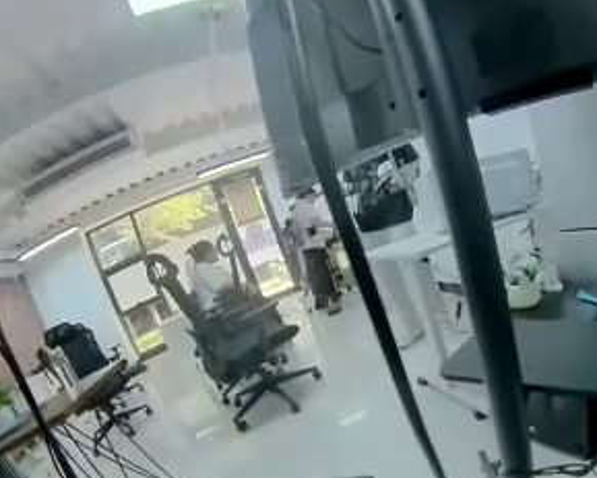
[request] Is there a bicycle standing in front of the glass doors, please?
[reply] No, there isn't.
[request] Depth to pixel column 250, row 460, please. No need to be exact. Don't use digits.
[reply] One hundred fifty-five centimetres.
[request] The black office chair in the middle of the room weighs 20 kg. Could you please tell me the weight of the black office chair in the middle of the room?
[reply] 20 kg
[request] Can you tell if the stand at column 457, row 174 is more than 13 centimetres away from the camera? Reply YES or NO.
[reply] YES.
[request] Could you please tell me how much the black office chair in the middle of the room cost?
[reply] I can't tell its price from the photo.
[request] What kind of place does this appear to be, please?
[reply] An office or workspace
